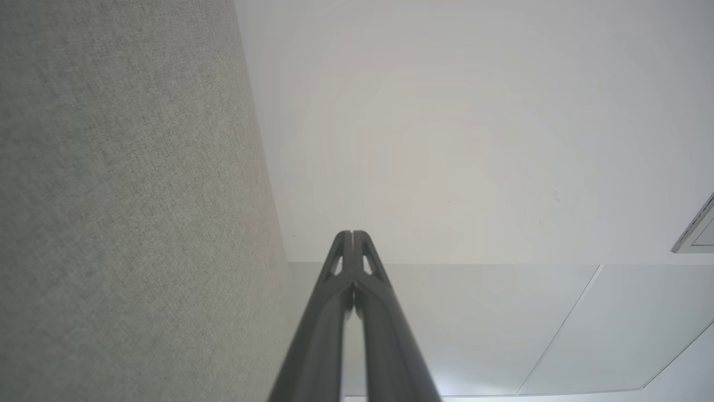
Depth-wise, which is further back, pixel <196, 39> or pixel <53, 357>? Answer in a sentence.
My answer is pixel <196, 39>.
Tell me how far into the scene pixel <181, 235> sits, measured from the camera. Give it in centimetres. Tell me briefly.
Approximately 19.3cm.
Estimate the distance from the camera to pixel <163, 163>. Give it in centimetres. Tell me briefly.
17.8cm, roughly.
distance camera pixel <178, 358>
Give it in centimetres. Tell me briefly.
18.9cm or so.
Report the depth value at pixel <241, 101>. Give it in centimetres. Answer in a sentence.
Its depth is about 30.9cm.
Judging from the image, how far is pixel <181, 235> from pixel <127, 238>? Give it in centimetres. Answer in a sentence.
They're about 4.4cm apart.
